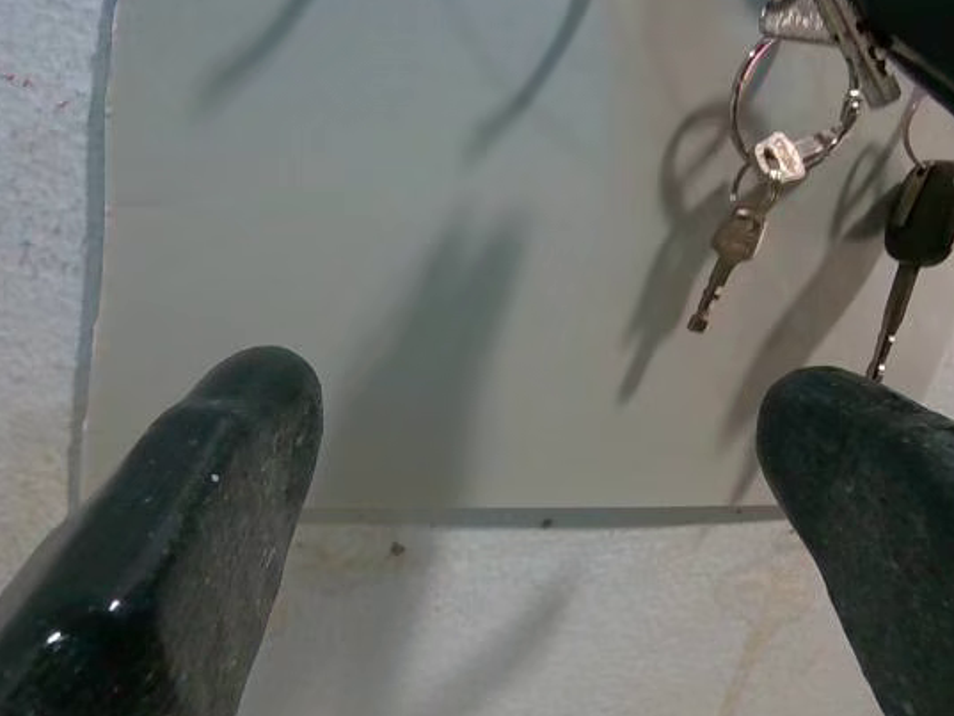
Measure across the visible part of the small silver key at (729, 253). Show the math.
Real size ≈ 4.3 cm
Endpoints: (691, 331), (754, 205)
Apparent size = √((754 - 691)² + (331 - 205)²) = 141 px
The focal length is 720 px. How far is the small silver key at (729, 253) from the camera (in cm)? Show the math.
Depth = focal length · real size / apparent size = 720 · 4.3 / 141 = 22.0 cm
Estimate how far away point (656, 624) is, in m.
0.310
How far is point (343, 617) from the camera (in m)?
0.248
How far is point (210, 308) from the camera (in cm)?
18.8
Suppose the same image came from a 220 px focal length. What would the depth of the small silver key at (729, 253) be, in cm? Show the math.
Depth = focal length · real size / apparent size = 220 · 4.3 / 141 = 6.7 cm
